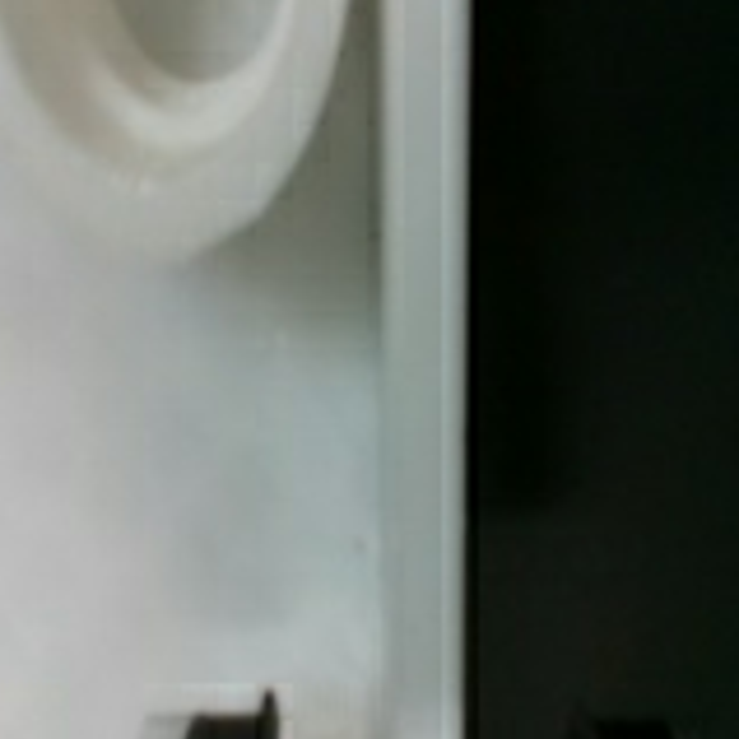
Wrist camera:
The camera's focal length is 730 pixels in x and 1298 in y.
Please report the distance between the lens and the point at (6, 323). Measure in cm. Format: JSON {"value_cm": 9.0}
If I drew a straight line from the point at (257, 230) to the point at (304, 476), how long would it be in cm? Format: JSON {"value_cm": 1.9}
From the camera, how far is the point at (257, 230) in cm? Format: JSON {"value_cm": 9.0}
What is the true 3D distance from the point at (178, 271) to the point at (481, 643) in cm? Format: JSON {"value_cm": 5.1}
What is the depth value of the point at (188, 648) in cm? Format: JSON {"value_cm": 10.0}
